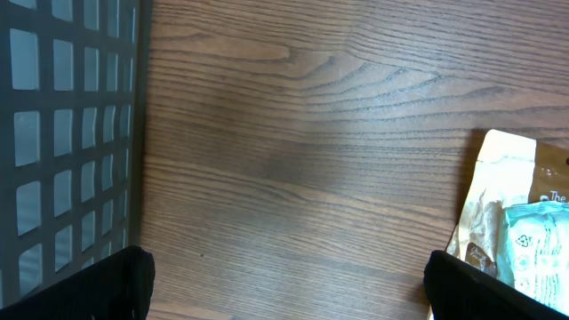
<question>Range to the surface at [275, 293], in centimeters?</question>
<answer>30.9 cm</answer>
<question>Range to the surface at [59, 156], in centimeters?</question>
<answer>16.1 cm</answer>
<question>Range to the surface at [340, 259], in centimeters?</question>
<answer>29.4 cm</answer>
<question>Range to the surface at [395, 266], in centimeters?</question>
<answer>29.0 cm</answer>
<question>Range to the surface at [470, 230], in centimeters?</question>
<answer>25.6 cm</answer>
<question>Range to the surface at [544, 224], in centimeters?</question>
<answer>21.6 cm</answer>
